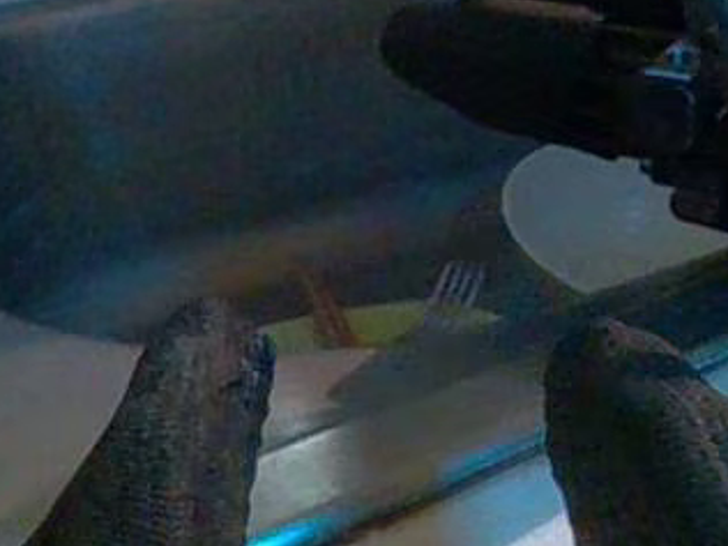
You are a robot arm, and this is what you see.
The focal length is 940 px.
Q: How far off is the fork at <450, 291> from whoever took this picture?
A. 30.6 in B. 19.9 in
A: B
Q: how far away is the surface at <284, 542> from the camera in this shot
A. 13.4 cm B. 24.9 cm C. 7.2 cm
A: A
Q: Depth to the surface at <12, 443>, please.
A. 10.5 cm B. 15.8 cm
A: B
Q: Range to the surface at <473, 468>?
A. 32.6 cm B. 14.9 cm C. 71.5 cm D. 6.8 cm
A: B
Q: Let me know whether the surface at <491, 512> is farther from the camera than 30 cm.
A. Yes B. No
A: B
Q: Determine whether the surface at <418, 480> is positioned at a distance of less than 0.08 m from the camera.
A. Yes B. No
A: B
